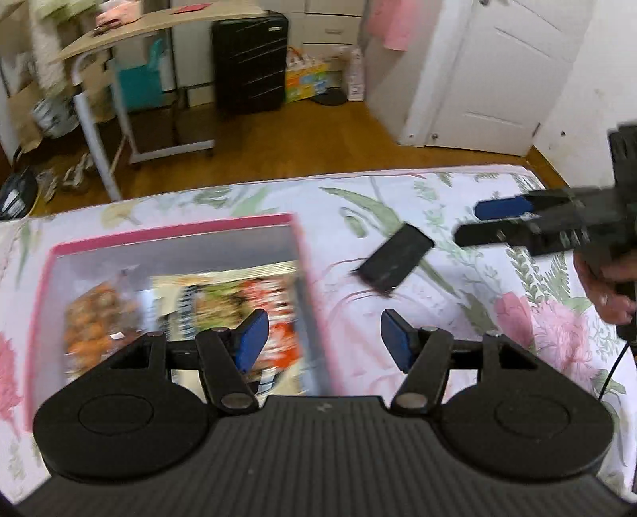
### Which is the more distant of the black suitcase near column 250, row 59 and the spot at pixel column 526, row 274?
the black suitcase near column 250, row 59

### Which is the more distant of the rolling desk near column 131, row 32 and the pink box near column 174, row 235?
the rolling desk

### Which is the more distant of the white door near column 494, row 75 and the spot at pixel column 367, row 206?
the white door near column 494, row 75

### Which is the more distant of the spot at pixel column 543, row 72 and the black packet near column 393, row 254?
the spot at pixel column 543, row 72

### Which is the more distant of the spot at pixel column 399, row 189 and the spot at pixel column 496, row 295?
the spot at pixel column 399, row 189

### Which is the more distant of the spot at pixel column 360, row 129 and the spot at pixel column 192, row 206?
the spot at pixel column 360, row 129

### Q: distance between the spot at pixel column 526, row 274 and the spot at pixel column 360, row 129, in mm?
around 1217 millimetres

